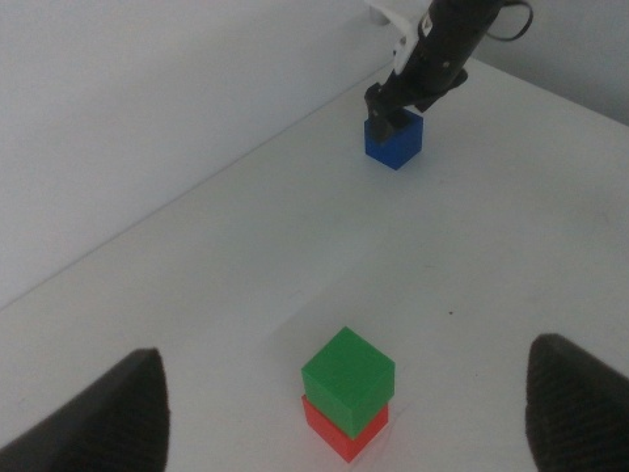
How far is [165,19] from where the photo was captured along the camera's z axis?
1.941 feet

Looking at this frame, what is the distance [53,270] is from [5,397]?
136 millimetres

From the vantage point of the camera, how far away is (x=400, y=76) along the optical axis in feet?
1.96

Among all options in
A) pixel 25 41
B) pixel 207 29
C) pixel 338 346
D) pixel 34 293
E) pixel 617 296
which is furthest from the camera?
pixel 34 293

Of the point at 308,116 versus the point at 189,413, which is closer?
the point at 189,413

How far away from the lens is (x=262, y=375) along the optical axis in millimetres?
568

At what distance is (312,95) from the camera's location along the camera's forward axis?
0.78 m

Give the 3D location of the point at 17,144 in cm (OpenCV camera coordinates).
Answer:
(-27.1, -8.3, 55.9)

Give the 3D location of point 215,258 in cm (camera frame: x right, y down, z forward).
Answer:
(-11.2, 2.6, 67.7)

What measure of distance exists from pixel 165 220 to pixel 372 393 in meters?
0.40

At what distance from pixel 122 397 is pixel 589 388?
0.244 ft

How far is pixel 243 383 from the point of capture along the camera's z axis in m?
0.56

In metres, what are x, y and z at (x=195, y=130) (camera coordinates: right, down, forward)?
(-0.134, -0.120, 0.680)

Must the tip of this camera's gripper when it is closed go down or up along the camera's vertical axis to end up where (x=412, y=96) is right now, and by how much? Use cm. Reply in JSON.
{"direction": "up", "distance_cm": 17.0}

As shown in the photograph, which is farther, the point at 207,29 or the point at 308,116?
the point at 308,116

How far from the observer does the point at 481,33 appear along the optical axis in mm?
508

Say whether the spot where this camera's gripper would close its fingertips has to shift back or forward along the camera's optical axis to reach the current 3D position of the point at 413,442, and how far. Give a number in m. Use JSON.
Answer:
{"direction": "forward", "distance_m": 0.384}

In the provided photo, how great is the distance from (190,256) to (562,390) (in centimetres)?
61.3

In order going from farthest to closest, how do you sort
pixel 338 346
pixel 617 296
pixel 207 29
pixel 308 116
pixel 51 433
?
1. pixel 308 116
2. pixel 207 29
3. pixel 617 296
4. pixel 338 346
5. pixel 51 433

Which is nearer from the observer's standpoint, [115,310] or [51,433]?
[51,433]

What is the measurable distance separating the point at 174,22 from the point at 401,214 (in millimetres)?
315

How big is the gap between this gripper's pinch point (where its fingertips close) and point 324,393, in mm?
318

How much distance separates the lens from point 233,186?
2.480 ft

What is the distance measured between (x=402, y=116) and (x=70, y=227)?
390 millimetres

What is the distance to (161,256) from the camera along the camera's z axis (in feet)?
2.27

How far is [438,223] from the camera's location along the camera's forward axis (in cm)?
66.6

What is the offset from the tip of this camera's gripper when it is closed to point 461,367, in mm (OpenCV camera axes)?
(127, 93, 424)
